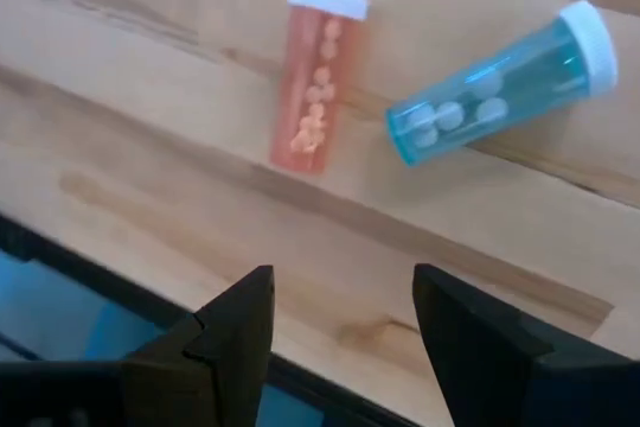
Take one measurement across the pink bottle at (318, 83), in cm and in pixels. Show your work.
True span ≈ 2.6 cm
Edge pixels: (282, 79), (345, 87)
Apparent span = √((345 − 282)² + (87 − 79)²) = 64 px
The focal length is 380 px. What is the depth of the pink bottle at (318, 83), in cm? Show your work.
Depth = focal length × true span ÷ apparent span = 380 × 2.6 ÷ 64 = 15.4 cm
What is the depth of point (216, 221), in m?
0.19
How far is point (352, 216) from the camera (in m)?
0.17
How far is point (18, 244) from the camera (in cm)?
23.8
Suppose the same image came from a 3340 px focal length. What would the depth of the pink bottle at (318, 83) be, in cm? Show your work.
Depth = focal length × true span ÷ apparent span = 3340 × 2.6 ÷ 64 = 135.7 cm
